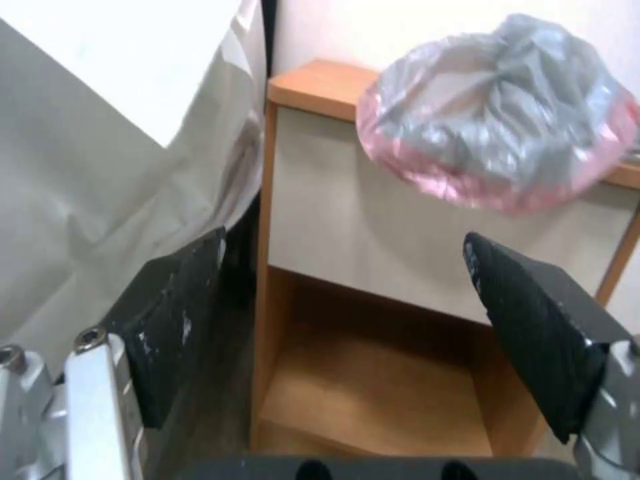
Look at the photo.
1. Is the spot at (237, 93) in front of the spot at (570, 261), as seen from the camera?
yep
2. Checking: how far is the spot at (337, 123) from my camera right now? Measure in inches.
12.7 inches
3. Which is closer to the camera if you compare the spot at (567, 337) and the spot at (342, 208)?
the spot at (567, 337)
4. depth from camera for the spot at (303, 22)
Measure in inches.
23.6 inches
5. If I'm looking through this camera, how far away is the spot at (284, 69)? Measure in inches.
24.8 inches
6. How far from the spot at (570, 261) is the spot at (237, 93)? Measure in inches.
13.8 inches
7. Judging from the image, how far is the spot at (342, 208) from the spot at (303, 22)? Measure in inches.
14.7 inches
